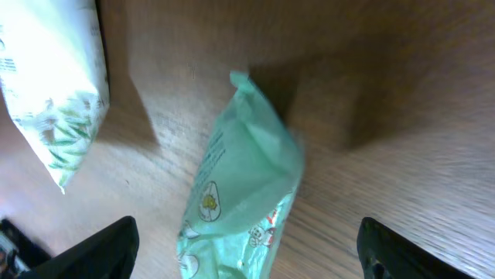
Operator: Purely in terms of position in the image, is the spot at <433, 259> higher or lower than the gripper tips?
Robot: lower
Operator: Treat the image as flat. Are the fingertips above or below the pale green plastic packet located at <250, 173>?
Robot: below
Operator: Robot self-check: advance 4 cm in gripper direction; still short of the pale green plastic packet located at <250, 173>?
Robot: nope
